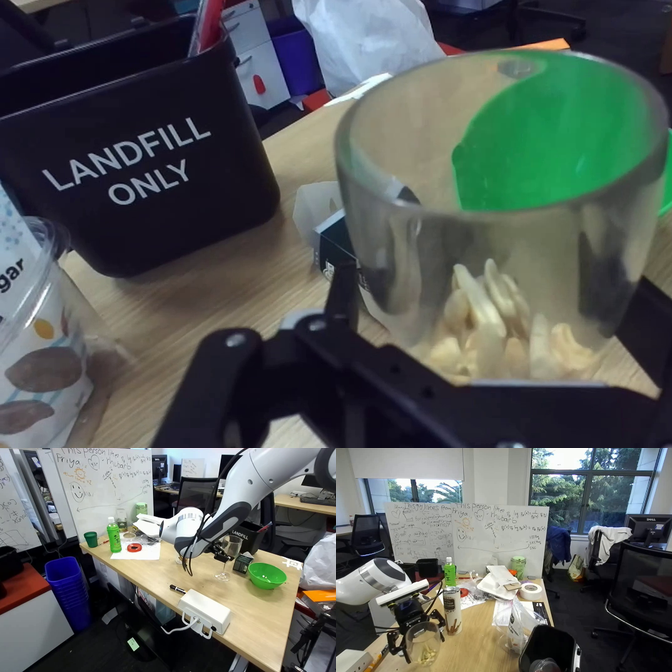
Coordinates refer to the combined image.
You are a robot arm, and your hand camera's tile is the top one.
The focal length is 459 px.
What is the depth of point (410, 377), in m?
0.09
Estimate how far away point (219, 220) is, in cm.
39.9
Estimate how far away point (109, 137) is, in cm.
31.3
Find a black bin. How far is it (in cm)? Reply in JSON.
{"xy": [213, 214], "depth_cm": 39.1}
